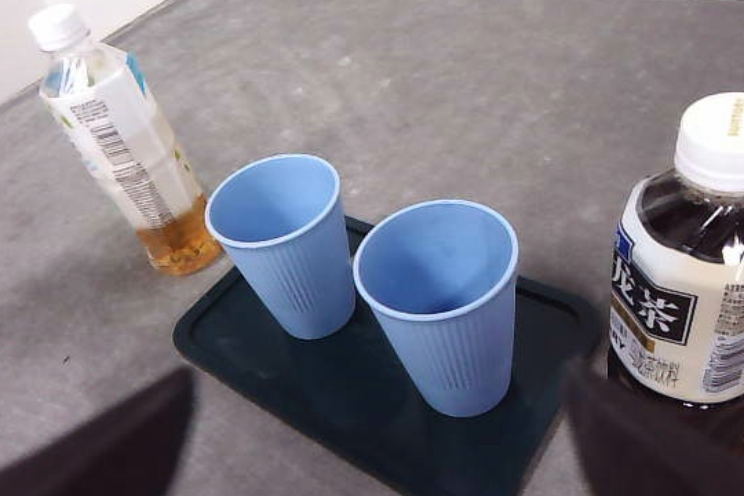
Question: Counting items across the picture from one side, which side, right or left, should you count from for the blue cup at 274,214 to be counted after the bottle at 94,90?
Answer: left

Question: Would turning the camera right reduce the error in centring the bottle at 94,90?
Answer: no

